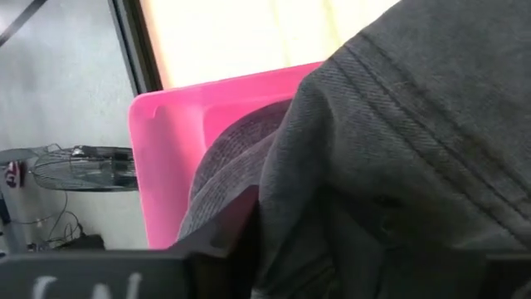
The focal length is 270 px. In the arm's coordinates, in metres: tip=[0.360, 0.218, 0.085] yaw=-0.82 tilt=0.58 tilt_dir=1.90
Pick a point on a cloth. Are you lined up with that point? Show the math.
Cloth: at (281, 207)
Going straight down, the gripper lands at: (292, 199)
Gap right in the picture ≈ 0.008 m (measured parallel to the ground, though from here the point appears left of the landing spot)
Gap up in the picture ≈ 0.005 m (measured parallel to the ground, though from here the point appears below the landing spot)
Picture right, in the arm's axes = (cos(yaw), sin(yaw)) = (cos(-0.82), sin(-0.82)) = (0.682, -0.731)
Picture up, in the arm's axes = (-sin(yaw), cos(yaw)) = (0.731, 0.682)
Move = gap right × picture right + gap up × picture up = 0.008 × (0.682, -0.731) + 0.005 × (0.731, 0.682) = (0.009, -0.002) m
Goal = tip + move = (0.360, 0.218) + (0.009, -0.002) = (0.369, 0.216) m
Distance to move = √(0.009² + (-0.002)²) = 0.009 m
Lined up (within 0.02 m)? 0.009 < 0.02, so yes
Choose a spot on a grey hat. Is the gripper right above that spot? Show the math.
Grey hat: at (399, 124)
Going straight down, the gripper lands at: (292, 199)
Gap right in the picture ≈ 0.039 m
Gap up in the picture ≈ 0.030 m
Picture right, in the arm's axes = (cos(yaw), sin(yaw)) = (cos(-0.82), sin(-0.82)) = (0.682, -0.731)
Picture up, in the arm's axes = (-sin(yaw), cos(yaw)) = (0.731, 0.682)
Move = gap right × picture right + gap up × picture up = 0.039 × (0.682, -0.731) + 0.030 × (0.731, 0.682) = (0.049, -0.008) m
Goal = tip + move = (0.360, 0.218) + (0.049, -0.008) = (0.409, 0.210) m
Distance to move = √(0.049² + (-0.008)²) = 0.050 m
Lined up (within 0.02 m)? 0.050 ≥ 0.02, so no
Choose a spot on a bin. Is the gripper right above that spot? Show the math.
Bin: at (166, 166)
Going straight down, the gripper lands at: (292, 199)
Gap right in the picture ≈ -0.130 m
Gap up in the picture ≈ -0.005 m (measured parallel to the ground, though from here the point appears above the landing spot)
Picture right, in the arm's axes = (cos(yaw), sin(yaw)) = (cos(-0.82), sin(-0.82)) = (0.682, -0.731)
Picture up, in the arm's axes = (-sin(yaw), cos(yaw)) = (0.731, 0.682)
Move = gap right × picture right + gap up × picture up = -0.130 × (0.682, -0.731) + (-0.005) × (0.731, 0.682) = (-0.092, 0.092) m
Goal = tip + move = (0.360, 0.218) + (-0.092, 0.092) = (0.268, 0.310) m
Distance to move = √((-0.092)² + 0.092²) = 0.130 m
Lined up (within 0.02 m)? 0.130 ≥ 0.02, so no
